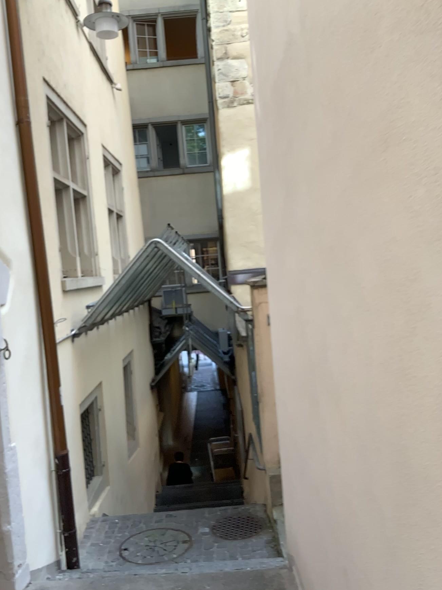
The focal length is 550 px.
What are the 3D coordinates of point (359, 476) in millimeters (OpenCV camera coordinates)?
(421, 553, 1666)

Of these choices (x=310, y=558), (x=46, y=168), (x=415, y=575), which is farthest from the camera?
(x=46, y=168)

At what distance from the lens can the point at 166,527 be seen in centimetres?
495

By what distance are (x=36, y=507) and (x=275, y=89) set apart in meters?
3.10

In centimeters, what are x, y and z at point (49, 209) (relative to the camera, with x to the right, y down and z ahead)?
(-140, -70, 442)

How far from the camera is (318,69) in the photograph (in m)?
1.77

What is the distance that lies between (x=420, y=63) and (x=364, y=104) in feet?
1.13

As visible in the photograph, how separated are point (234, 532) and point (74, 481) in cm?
142

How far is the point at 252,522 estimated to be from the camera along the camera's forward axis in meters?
4.93

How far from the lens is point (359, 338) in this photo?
1.55 m

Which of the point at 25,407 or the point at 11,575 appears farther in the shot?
the point at 25,407

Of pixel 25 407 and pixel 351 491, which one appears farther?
pixel 25 407

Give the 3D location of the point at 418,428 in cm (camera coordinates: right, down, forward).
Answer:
(41, 28, 115)

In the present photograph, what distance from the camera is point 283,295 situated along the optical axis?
294 cm

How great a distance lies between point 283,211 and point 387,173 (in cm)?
155

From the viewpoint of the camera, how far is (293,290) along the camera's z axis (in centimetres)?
263

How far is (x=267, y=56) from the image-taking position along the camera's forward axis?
2929 millimetres

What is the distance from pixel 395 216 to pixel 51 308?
3.62m

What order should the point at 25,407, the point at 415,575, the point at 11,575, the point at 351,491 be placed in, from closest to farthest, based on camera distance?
1. the point at 415,575
2. the point at 351,491
3. the point at 11,575
4. the point at 25,407

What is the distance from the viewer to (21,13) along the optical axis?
4.11m

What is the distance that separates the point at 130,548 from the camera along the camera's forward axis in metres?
4.32

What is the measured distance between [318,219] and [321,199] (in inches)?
3.6
